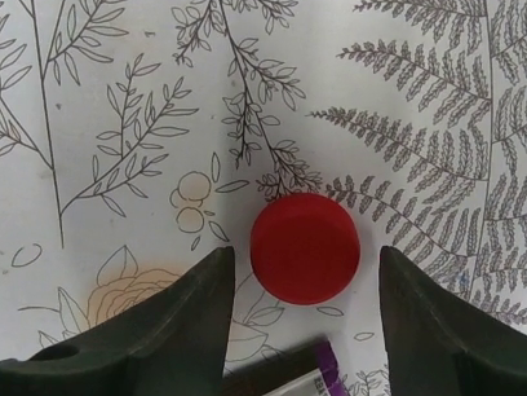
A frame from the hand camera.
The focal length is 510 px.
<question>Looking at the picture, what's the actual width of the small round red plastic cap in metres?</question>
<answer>0.03</answer>
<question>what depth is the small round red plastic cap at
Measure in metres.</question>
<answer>0.14</answer>
